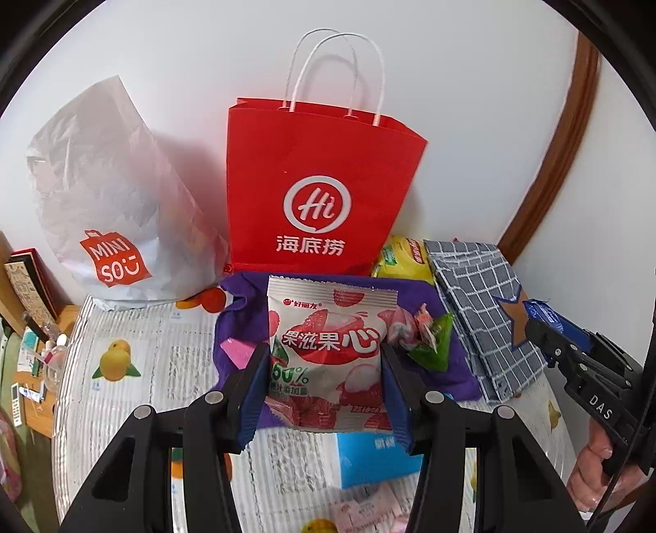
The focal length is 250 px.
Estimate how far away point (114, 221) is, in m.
0.195
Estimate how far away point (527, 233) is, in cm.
51.5
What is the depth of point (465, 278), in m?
0.465
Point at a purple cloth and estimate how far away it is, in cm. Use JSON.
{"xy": [244, 319], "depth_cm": 32.8}
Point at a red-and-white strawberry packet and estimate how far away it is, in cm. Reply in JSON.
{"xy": [329, 332], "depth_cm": 11.1}
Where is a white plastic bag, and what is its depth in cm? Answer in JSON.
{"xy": [119, 217], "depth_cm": 19.5}
